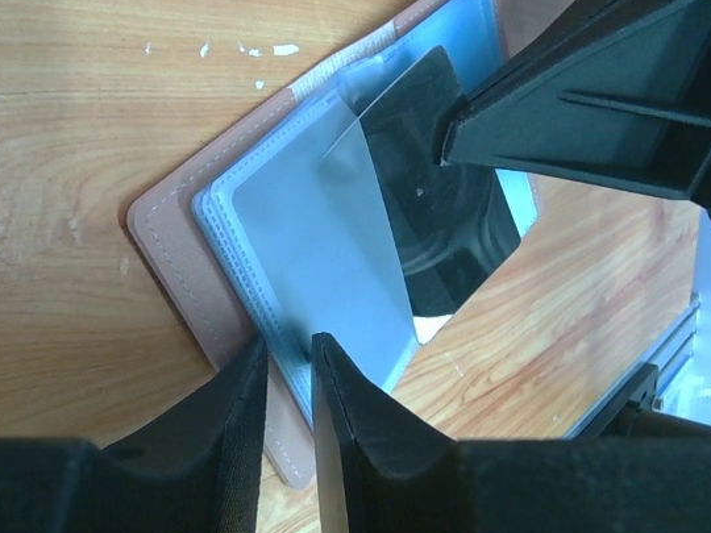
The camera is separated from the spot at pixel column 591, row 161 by 191 millimetres.
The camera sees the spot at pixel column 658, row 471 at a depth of 35 millimetres.
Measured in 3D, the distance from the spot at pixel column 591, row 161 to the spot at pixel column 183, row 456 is 165 millimetres.
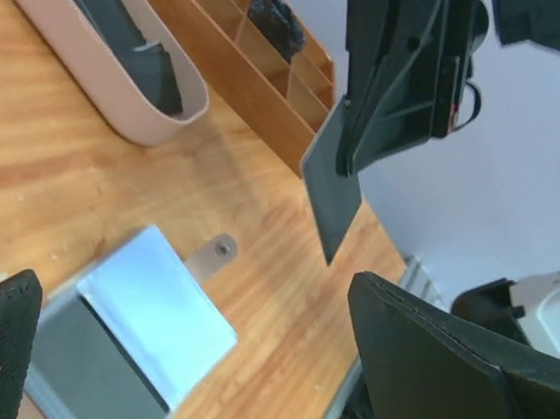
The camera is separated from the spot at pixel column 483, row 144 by 766 millimetres.
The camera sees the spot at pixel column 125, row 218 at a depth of 360 millimetres.
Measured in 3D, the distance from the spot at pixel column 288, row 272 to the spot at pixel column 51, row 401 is 296 millimetres.
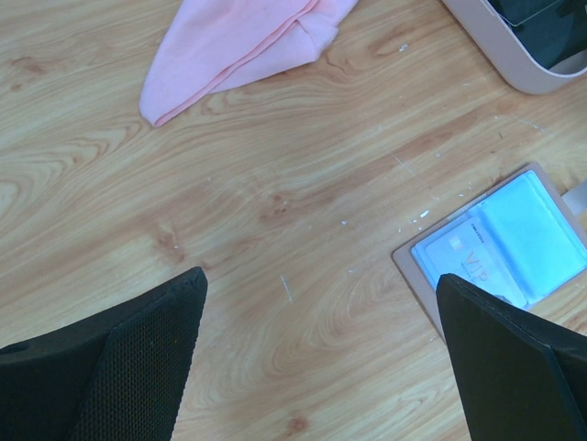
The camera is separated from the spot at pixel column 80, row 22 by 337 millimetres.
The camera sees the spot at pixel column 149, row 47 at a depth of 338 millimetres.
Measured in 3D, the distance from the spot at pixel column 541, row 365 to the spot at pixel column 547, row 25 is 368 millimetres.
